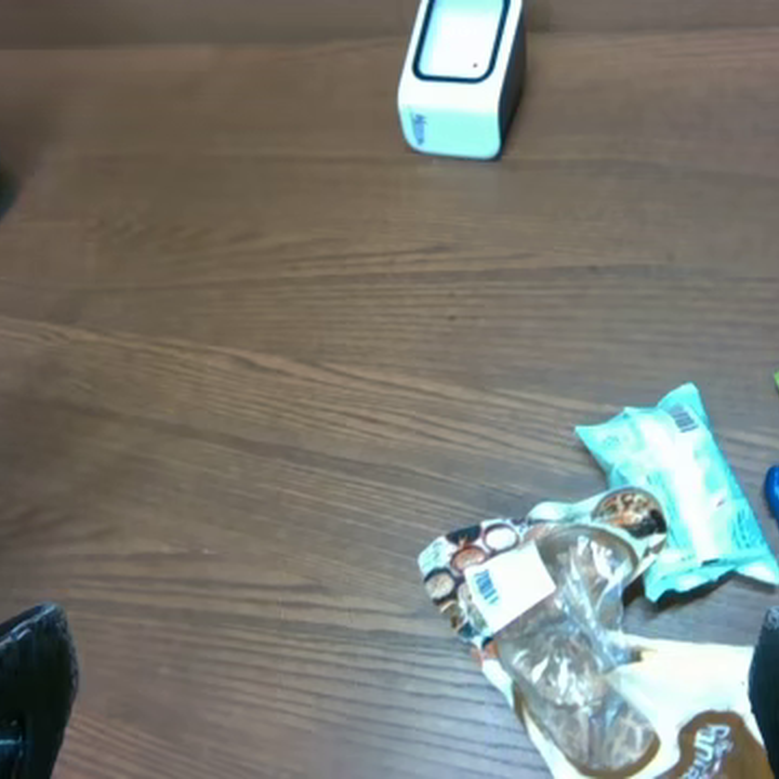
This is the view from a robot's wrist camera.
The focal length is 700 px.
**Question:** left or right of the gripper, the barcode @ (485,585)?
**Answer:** right

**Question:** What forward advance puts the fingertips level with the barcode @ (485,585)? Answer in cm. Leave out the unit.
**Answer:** 24.7

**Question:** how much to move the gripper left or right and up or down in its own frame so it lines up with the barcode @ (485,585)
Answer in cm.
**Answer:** right: 4.2, then down: 20.0

